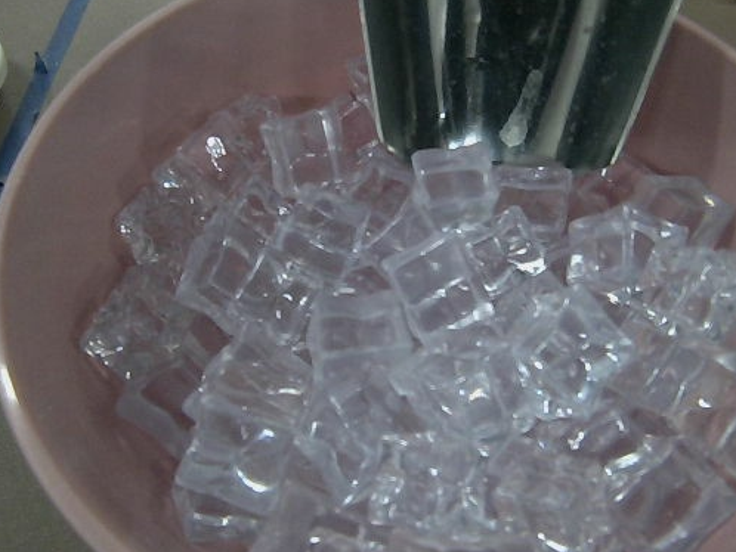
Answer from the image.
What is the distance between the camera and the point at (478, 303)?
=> 18.7 cm from the camera.
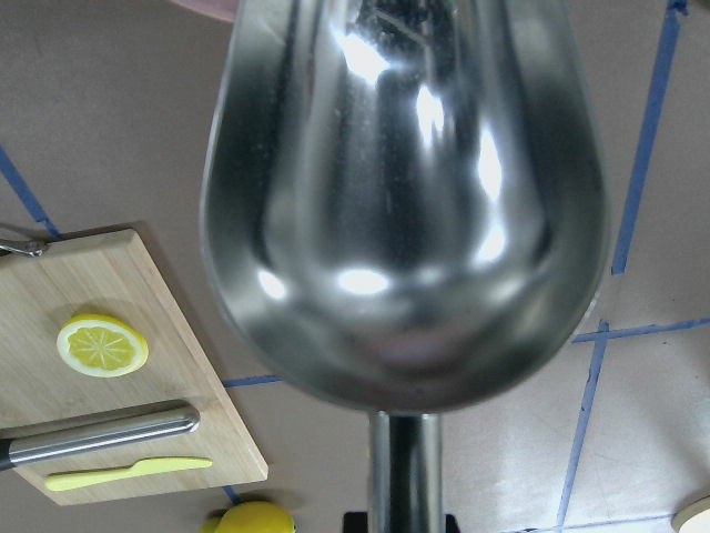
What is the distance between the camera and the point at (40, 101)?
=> 29.2 cm from the camera.
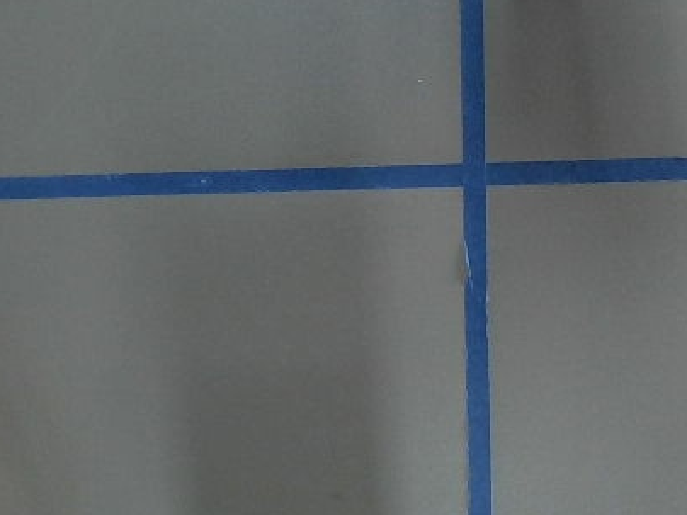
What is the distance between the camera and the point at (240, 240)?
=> 35.1 cm from the camera.
